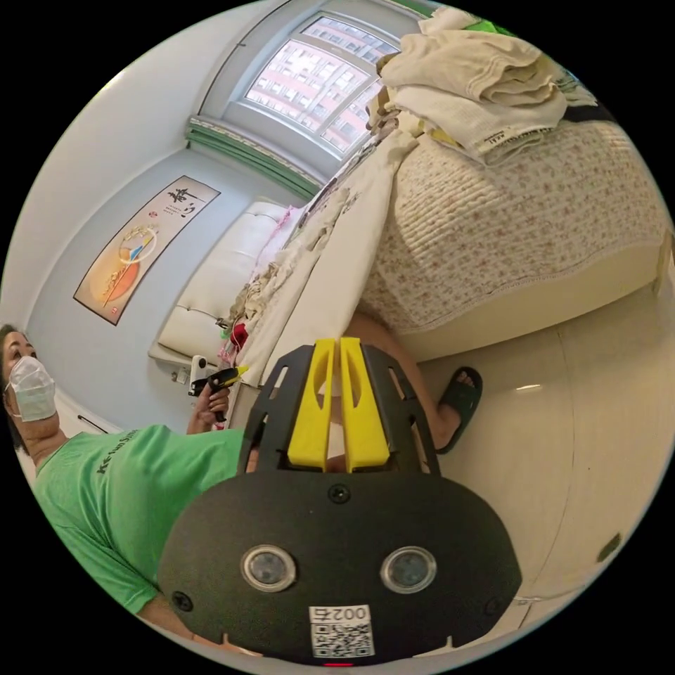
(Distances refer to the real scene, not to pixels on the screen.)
I want to know how far the point at (238,221) is from the point at (453,236).
=> 2.67 meters
Can you measure the point at (219,265) to the point at (499,325)?
=> 2.26 meters
Give the depth of the point at (219,265) relative to the camera.
=> 1.74 meters
how far away is the point at (214,308) from the camera in this shot
=> 1.59 meters
Is the point at (499,325) set back farther from the camera than the point at (453,236)? Yes or no?
=> Yes
For this image, determine the depth of the point at (453,231).
=> 0.27 meters
Taking 1 meter as the threshold, is the point at (207,274) beyond it from the camera? Yes or no?
=> Yes
Using depth, how far is the point at (214,308) from the point at (207,274)?
=> 0.41 meters
